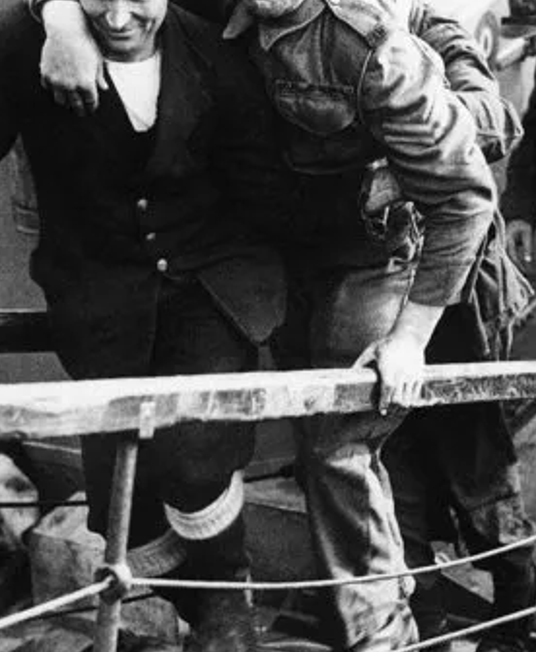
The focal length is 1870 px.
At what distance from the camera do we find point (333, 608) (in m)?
4.96

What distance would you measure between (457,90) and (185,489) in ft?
4.77

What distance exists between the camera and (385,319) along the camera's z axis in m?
5.03

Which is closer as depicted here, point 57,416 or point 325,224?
point 57,416

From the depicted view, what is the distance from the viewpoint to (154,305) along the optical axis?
15.8 feet

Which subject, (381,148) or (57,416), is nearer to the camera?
(57,416)

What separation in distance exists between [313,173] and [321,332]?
0.46m

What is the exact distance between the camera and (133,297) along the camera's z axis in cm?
480

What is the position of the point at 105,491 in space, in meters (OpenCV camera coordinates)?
(-0.42, 0.43, 4.83)

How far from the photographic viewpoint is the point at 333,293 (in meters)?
5.05

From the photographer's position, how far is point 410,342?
15.2ft

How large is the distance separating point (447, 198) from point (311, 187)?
1.33ft

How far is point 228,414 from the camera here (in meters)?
3.97

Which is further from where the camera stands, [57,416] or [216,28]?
[216,28]

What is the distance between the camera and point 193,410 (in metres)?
3.87

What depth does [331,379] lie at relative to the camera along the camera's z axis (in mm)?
4329

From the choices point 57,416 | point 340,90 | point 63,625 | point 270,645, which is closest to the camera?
point 57,416

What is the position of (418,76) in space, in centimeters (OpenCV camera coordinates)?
(37, -61, 457)

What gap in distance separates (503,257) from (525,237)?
29.0 inches

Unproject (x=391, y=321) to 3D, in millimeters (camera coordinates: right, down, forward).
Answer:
(333, -13, 5049)

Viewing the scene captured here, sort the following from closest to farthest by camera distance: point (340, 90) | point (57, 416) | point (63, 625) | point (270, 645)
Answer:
point (57, 416) → point (340, 90) → point (270, 645) → point (63, 625)

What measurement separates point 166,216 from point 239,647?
3.83ft

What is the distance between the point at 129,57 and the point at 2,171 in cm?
315
